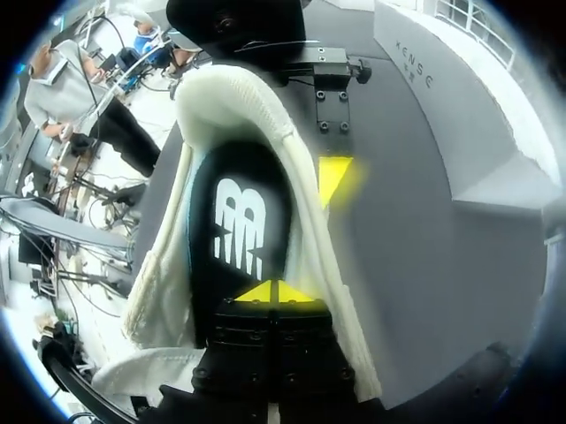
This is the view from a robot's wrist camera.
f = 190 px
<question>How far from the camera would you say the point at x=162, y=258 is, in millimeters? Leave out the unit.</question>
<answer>78</answer>
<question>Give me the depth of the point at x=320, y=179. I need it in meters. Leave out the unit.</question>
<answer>0.107</answer>
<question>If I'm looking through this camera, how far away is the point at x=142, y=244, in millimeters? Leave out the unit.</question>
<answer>194</answer>
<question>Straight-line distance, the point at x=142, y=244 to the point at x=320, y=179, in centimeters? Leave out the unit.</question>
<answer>22.6</answer>
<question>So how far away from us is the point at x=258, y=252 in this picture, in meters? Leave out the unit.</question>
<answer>0.115</answer>
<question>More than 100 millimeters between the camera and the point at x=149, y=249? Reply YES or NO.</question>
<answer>YES</answer>
